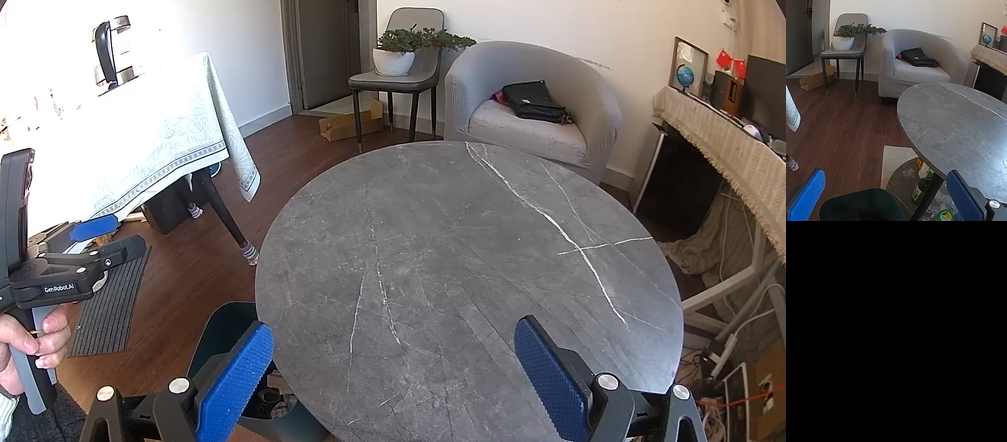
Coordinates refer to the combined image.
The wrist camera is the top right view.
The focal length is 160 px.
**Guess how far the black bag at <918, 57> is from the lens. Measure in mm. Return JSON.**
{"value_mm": 1380}

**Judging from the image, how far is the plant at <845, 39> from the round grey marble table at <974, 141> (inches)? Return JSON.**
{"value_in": 54.4}

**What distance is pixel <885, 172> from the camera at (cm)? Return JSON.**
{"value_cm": 78.6}

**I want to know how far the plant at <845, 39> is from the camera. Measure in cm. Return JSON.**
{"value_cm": 128.8}

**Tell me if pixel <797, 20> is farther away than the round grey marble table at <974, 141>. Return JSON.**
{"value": true}

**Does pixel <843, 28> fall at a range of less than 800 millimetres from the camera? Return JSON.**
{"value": false}

